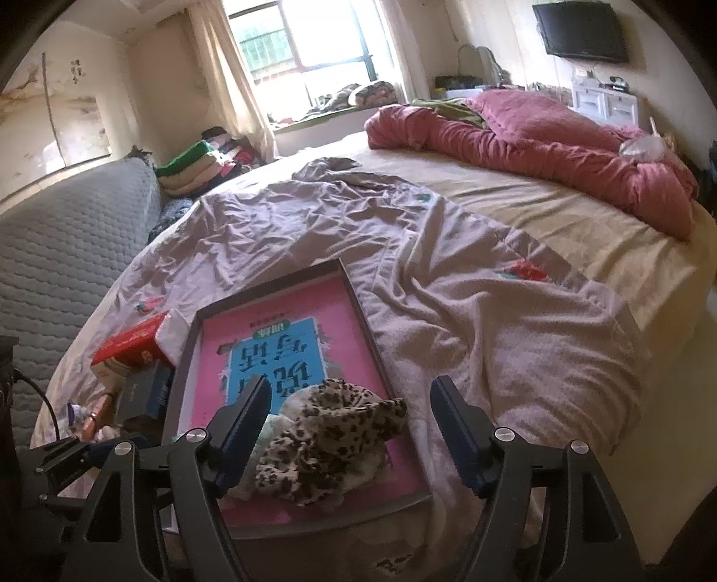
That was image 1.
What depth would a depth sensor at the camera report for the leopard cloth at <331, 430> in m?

around 0.144 m

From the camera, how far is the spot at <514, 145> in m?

around 0.510 m

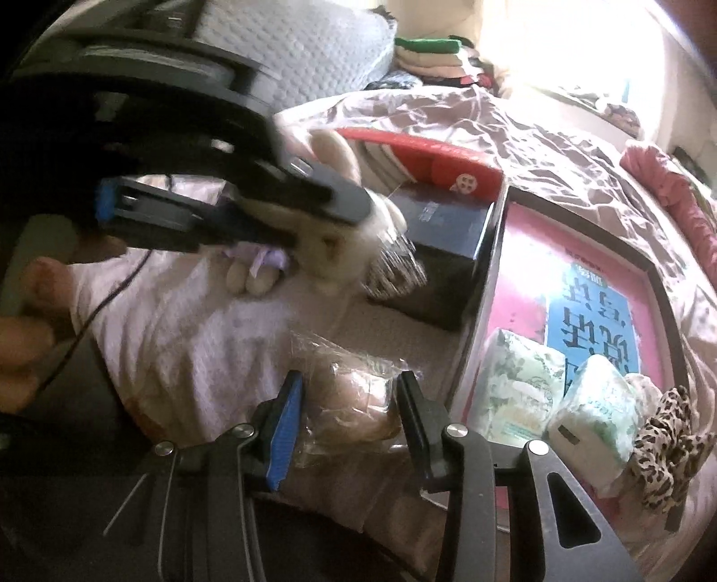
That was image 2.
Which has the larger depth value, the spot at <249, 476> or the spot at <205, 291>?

the spot at <205, 291>

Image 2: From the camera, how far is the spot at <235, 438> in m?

around 0.069 m

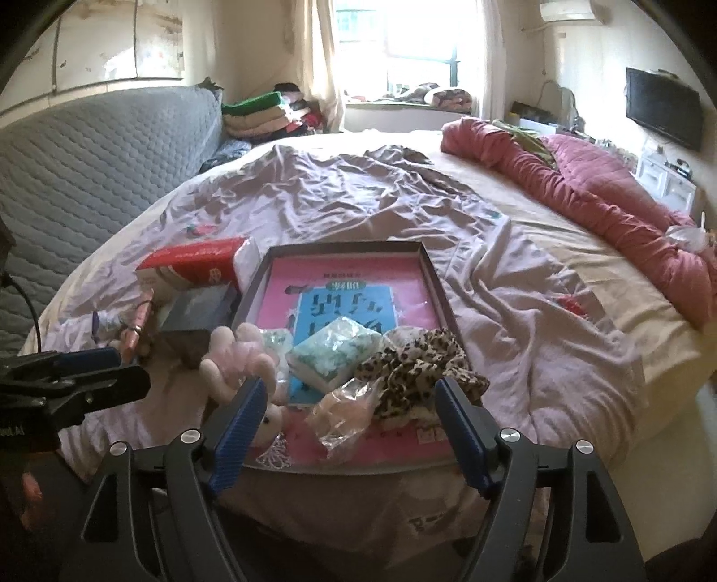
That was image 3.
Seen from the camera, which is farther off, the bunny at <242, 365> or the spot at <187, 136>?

the spot at <187, 136>

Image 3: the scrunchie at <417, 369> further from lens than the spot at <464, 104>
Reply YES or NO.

NO

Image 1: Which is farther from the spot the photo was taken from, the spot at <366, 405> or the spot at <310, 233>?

the spot at <310, 233>

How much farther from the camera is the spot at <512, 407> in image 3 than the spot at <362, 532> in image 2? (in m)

0.100 m

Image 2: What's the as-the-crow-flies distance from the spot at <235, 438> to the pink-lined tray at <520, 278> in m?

around 0.223 m

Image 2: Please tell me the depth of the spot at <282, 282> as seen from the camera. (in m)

around 0.204 m

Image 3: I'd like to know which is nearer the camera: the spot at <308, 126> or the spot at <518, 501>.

the spot at <518, 501>

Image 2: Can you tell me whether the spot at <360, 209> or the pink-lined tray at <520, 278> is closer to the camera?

the spot at <360, 209>

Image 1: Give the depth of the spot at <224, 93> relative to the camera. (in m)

around 1.821 m

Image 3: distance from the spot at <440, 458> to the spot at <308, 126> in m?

around 2.358 m

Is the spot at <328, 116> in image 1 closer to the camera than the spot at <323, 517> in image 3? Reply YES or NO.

NO

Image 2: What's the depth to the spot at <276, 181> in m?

around 0.080 m

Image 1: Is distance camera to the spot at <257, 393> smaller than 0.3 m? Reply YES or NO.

YES

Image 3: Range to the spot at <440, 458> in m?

around 0.188 m

